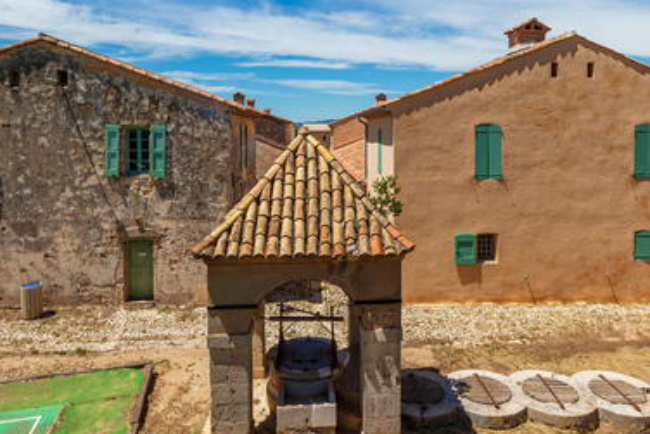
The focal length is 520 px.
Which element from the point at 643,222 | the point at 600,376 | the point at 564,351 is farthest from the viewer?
the point at 643,222

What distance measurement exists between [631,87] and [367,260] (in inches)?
467

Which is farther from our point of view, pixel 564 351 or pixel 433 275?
pixel 433 275

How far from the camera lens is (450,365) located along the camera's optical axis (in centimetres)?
1221

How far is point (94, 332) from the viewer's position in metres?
15.8

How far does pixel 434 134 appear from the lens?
1512cm

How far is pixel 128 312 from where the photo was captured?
16.9 m

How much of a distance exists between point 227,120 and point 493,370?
1005 cm

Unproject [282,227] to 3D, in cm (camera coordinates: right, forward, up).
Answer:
(-54, 822, -9)

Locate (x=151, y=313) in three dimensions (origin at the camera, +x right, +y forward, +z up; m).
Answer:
(-4.61, 16.66, -2.53)

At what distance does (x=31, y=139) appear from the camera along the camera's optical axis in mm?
16540

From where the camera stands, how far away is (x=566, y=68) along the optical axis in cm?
1447

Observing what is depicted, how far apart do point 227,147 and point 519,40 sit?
1047 centimetres

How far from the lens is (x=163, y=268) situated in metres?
16.9

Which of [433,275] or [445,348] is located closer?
[445,348]

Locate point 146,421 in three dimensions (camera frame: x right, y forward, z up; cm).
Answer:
(-302, 1101, -355)

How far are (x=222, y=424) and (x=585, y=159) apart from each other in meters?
12.2

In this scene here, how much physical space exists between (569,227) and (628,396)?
266 inches

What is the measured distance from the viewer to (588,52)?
1431 cm

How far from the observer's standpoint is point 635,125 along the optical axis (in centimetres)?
1461

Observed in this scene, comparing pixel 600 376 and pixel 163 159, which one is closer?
pixel 600 376

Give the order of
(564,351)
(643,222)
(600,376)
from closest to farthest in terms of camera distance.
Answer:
(600,376) < (564,351) < (643,222)

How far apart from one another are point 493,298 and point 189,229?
30.4 ft
